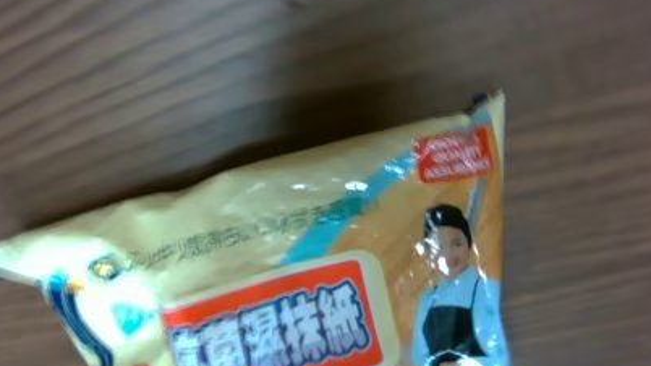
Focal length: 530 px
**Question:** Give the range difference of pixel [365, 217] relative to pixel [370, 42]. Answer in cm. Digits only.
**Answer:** -3.3

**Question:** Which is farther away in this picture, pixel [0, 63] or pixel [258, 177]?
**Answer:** pixel [0, 63]

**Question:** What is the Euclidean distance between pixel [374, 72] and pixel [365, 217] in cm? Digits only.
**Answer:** 6.5

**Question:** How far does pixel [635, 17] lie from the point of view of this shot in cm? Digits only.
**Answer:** 20.1

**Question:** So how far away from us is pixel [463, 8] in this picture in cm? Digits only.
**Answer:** 19.9

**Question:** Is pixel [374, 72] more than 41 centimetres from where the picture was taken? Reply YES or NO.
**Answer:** NO

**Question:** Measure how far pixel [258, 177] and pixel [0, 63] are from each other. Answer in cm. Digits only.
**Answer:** 12.1

